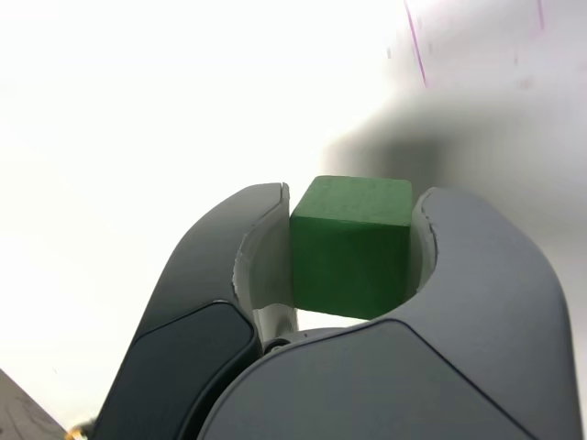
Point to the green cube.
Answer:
(352, 246)

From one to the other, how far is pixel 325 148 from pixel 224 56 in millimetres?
88

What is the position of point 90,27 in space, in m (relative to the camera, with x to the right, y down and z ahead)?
(-0.134, -0.129, 0.236)

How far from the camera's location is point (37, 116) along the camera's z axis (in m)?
0.277

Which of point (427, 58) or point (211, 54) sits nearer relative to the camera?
point (427, 58)

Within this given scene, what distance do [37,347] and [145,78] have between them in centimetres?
37.0

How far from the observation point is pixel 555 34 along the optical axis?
189mm

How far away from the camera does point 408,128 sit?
0.746ft

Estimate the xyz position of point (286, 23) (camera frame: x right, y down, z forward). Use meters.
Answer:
(-0.002, -0.118, 0.212)

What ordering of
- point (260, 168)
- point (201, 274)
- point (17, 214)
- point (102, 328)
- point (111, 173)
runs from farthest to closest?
1. point (102, 328)
2. point (17, 214)
3. point (111, 173)
4. point (260, 168)
5. point (201, 274)

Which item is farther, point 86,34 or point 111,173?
point 111,173

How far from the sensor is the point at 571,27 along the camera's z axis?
0.614 feet

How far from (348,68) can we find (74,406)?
0.535 m

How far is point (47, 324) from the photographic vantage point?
400mm

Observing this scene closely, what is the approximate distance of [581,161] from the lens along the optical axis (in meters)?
0.216

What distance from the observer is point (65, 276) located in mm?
356

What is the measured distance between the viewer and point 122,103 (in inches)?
10.14

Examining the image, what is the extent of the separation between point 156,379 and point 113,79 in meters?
0.249
